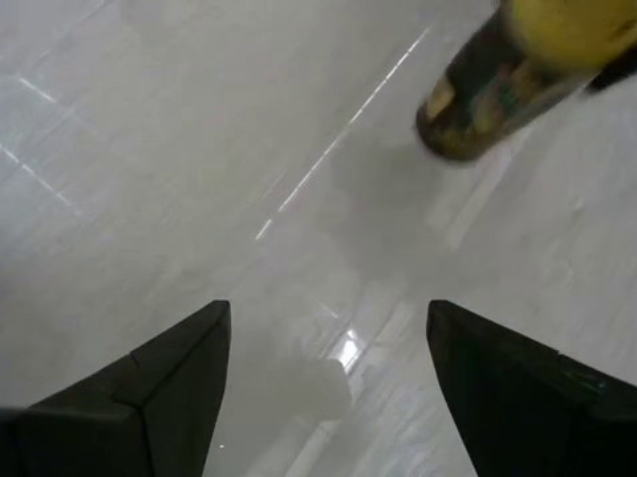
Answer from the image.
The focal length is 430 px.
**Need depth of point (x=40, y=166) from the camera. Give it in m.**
0.255

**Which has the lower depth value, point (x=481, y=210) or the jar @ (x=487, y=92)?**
jar @ (x=487, y=92)

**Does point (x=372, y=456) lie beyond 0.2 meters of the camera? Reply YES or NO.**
YES

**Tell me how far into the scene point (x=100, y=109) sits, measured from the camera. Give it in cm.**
27.1

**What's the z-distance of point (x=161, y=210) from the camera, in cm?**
26.0

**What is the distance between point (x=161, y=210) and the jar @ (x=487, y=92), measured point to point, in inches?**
7.5

